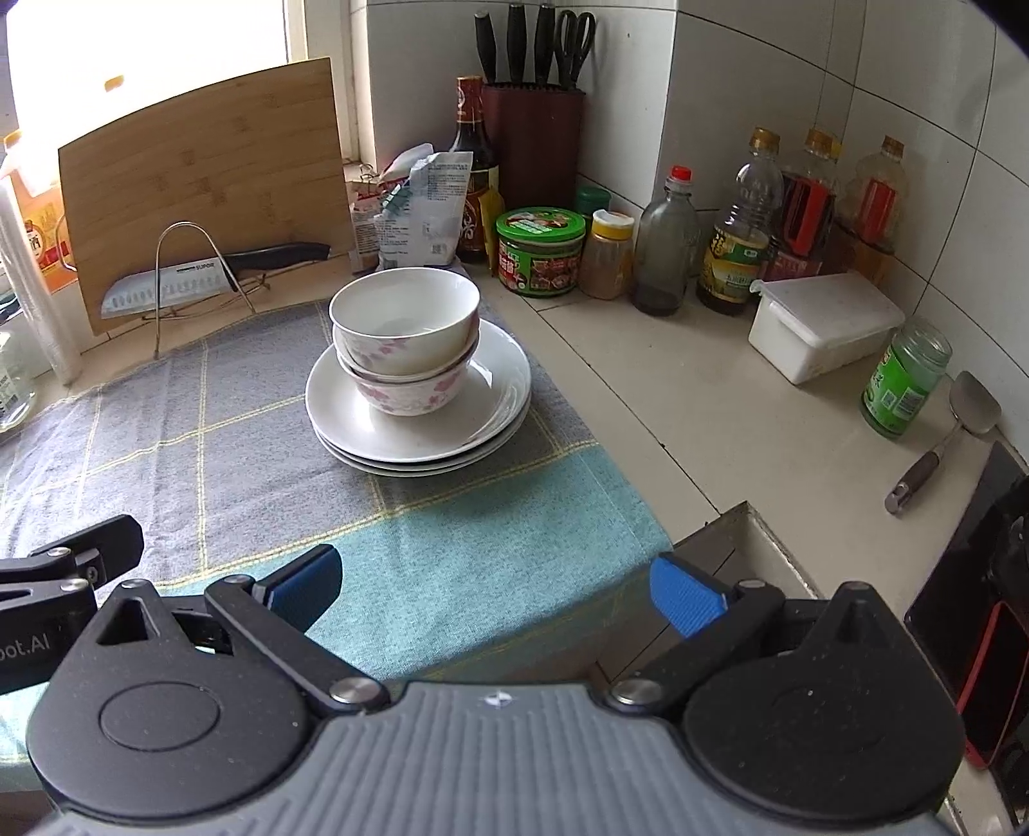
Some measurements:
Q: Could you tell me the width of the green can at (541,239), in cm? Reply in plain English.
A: Around 9.4 cm across.
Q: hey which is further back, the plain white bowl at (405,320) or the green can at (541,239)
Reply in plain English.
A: The green can is further.
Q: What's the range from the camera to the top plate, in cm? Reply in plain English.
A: Roughly 38.9 cm from the viewpoint.
